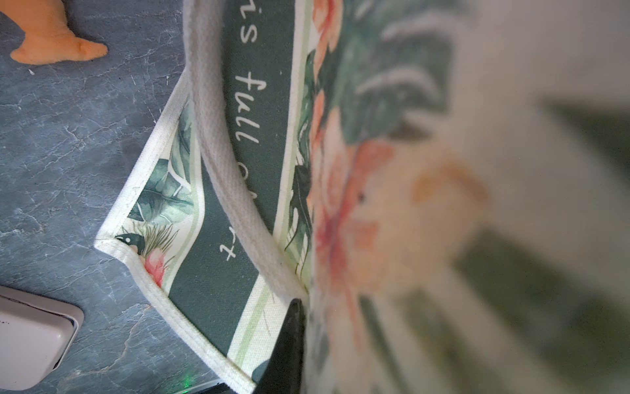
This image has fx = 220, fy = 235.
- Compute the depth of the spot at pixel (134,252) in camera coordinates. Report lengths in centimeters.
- approximately 20 cm
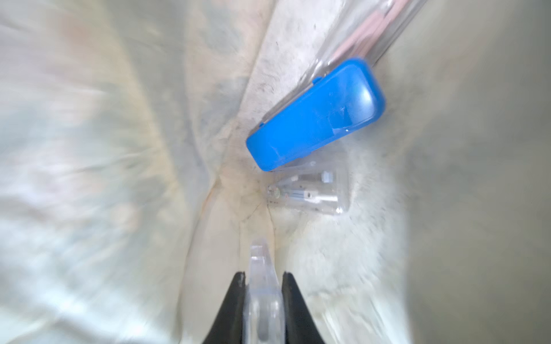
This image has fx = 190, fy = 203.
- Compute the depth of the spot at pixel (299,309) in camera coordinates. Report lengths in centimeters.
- approximately 6 cm
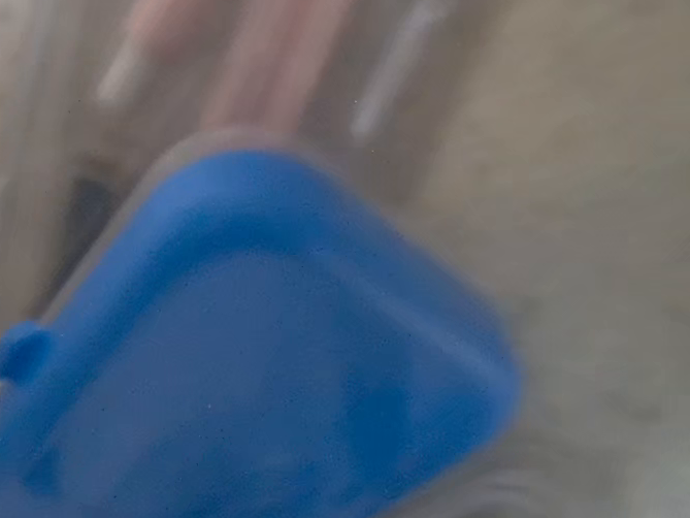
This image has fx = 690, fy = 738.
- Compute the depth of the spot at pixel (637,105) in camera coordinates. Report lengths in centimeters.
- approximately 9 cm
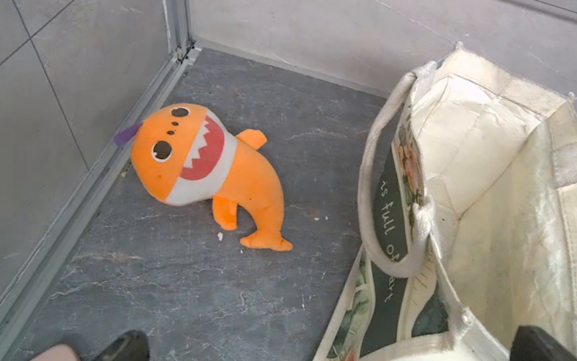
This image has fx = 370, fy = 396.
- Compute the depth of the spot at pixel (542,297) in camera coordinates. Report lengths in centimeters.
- approximately 28 cm
